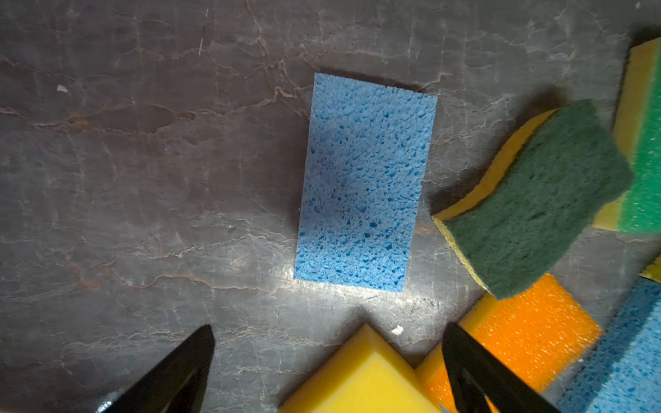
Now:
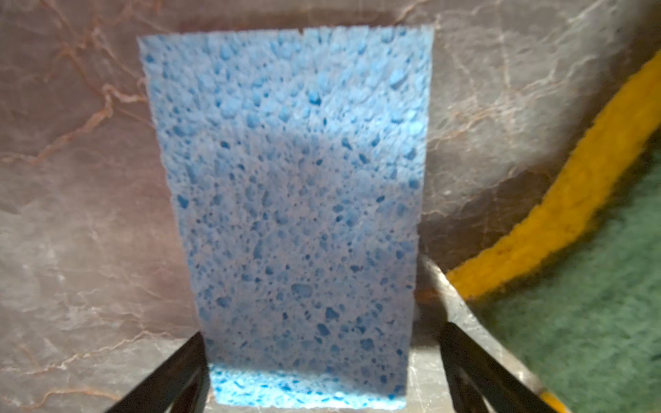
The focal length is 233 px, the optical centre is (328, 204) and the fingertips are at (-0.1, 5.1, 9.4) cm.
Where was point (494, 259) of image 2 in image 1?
[456, 207]
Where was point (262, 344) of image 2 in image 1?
[332, 239]
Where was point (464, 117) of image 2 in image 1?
[447, 136]
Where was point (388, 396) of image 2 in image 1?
[394, 282]
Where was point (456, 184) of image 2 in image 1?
[441, 168]
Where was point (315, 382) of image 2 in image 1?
[355, 268]
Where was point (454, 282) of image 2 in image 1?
[436, 217]
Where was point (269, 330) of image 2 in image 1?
[337, 230]
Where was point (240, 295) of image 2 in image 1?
[328, 206]
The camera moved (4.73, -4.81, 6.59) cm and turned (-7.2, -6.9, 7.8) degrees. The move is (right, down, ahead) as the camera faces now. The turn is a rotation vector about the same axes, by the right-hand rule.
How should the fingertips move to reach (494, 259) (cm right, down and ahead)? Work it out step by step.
Same point in image 1: (456, 207)
Lens distortion: small
With the camera's turn undone = (456, 207) rotated by (7.2, 6.9, -7.8) degrees = (494, 156)
Disparity in y = 156 - 259 = -103 px
Pixels from centre = 156 - 204 = -48 px
Depth = (focal length * move down - pixels from centre * move ahead) / disparity = (233 * (-4.81) - (-48) * 6.59) / (-103) = (-1120.73 - (-316.32)) / (-103) = -804.41 / (-103) = 7.8 cm
Right of the camera = (x - centre x) * depth / focal length = (494 - 328) * 7.8 / 233 = 5.6 cm
Down from the camera = (y - centre y) * depth / focal length = (259 - 204) * 7.8 / 233 = 1.8 cm
From the fingertips = (right, down, depth) - fingertips = (5.6, 1.8, 7.8) - (-0.1, 5.1, 9.4) = (5.7, -3.3, -1.6) cm
Between the fingers? no
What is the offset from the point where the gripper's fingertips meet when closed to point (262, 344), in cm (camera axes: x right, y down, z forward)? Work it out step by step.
Same point in image 1: (332, 239)
Lens distortion: small
With the camera's turn undone = (332, 239) rotated by (7.2, 6.9, -7.8) degrees = (363, 207)
Disparity in y = 207 - 344 = -137 px
Pixels from centre = 207 - 204 = 3 px
Depth = (focal length * move down - pixels from centre * move ahead) / disparity = (233 * (-4.81) - 3 * 6.59) / (-137) = (-1120.73 - 19.77) / (-137) = -1140.5 / (-137) = 8.3 cm
Right of the camera ~ -2.3 cm
Down from the camera ~ 4.7 cm
From the fingertips = (right, down, depth) - fingertips = (-2.3, 4.7, 8.3) - (-0.1, 5.1, 9.4) = (-2.2, -0.4, -1.1) cm
Between the fingers? maybe
